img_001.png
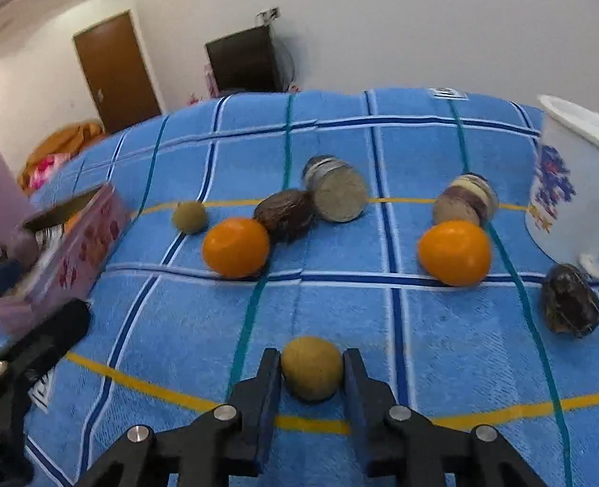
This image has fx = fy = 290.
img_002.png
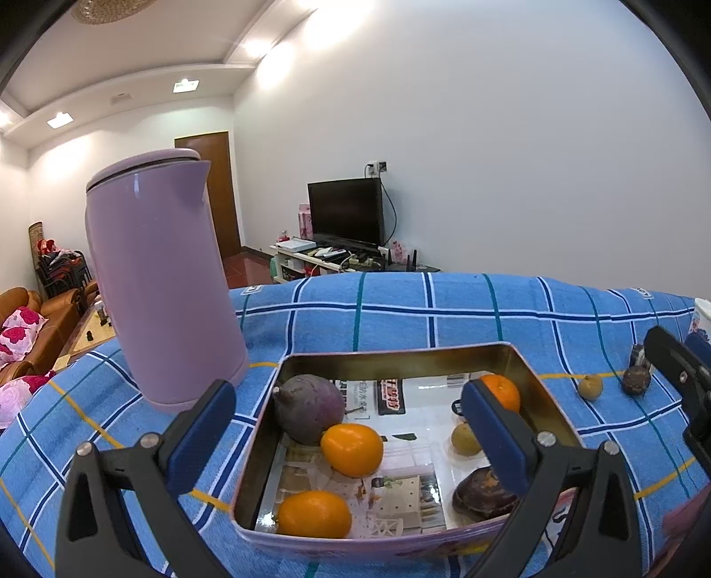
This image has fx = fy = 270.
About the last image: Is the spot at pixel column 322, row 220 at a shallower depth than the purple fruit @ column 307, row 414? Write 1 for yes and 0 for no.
0
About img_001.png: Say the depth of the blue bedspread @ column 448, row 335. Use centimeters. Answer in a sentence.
In camera coordinates, the blue bedspread @ column 448, row 335 has a depth of 12.0 centimeters.
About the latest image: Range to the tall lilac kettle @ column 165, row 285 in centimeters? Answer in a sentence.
The range from the camera to the tall lilac kettle @ column 165, row 285 is 17.7 centimeters.
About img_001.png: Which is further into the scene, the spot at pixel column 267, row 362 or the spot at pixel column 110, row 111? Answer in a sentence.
Given the spot at pixel column 267, row 362 and the spot at pixel column 110, row 111, the farther one from the lens is the spot at pixel column 110, row 111.
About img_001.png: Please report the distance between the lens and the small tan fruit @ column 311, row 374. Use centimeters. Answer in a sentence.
The camera sees the small tan fruit @ column 311, row 374 at a depth of 10.2 centimeters.
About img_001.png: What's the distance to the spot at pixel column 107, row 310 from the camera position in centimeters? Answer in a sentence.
Measured from the camera, the spot at pixel column 107, row 310 is 16.8 centimeters away.
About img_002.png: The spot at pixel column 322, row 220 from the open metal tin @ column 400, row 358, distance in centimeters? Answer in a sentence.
Measured point to point, the spot at pixel column 322, row 220 and the open metal tin @ column 400, row 358 are 196.4 centimeters apart.
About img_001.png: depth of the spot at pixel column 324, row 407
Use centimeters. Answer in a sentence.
In camera coordinates, the spot at pixel column 324, row 407 has a depth of 10.7 centimeters.
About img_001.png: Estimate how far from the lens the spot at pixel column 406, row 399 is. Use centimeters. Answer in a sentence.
The distance from the camera to the spot at pixel column 406, row 399 is 10.2 centimeters.
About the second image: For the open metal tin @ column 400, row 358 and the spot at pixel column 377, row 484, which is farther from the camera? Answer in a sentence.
Between the open metal tin @ column 400, row 358 and the spot at pixel column 377, row 484, the more distant from the lens is the open metal tin @ column 400, row 358.
